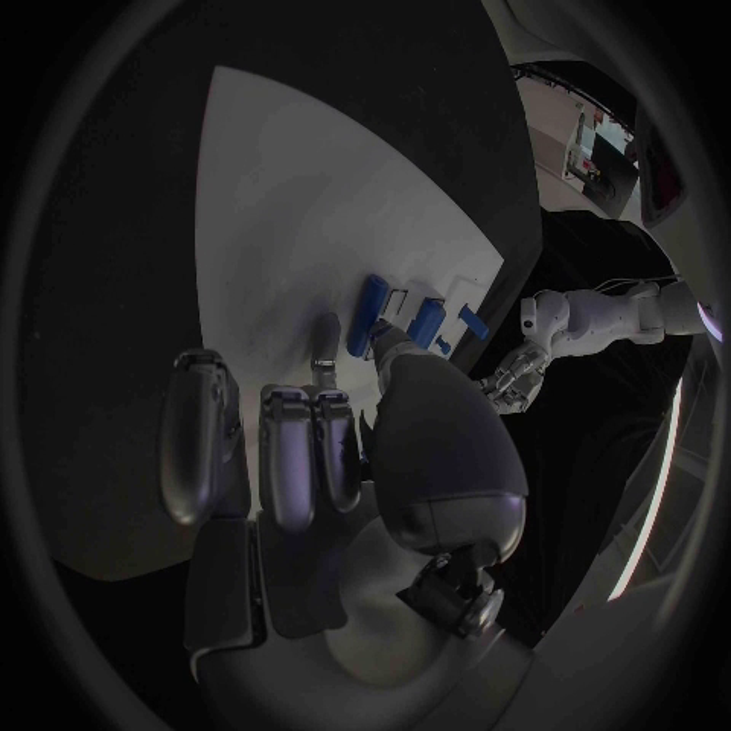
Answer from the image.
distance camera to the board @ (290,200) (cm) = 7.6
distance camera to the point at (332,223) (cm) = 9.6
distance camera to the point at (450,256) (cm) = 17.8
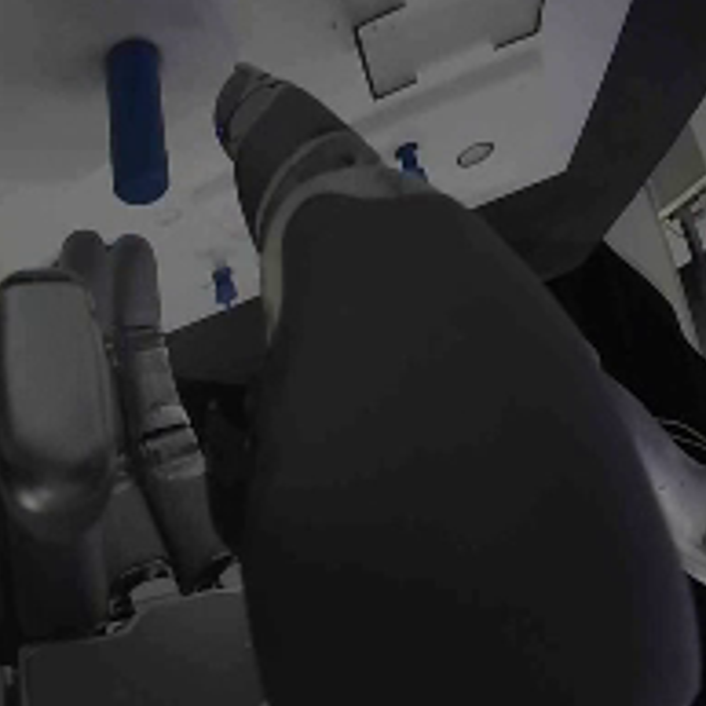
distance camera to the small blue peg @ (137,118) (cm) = 11.9
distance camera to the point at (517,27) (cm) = 15.6
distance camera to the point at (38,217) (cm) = 19.1
